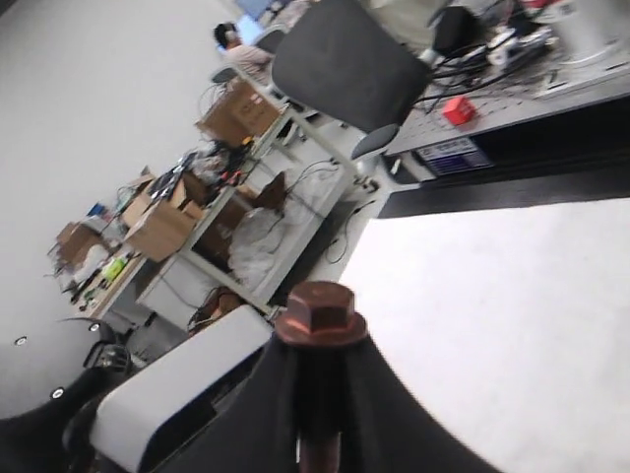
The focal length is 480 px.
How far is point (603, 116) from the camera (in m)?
0.564
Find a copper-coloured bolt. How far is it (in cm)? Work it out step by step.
Position in the image: (320, 317)
Opposite edges: (321, 282), (321, 346)
Size in the image = 346 - 282 = 64 px
True size ≈ 1.4 cm
Depth = focal length × true size / size in the image = 480 × 1.4 / 64 = 10.5 cm
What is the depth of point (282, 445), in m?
0.072
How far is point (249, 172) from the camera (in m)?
2.548
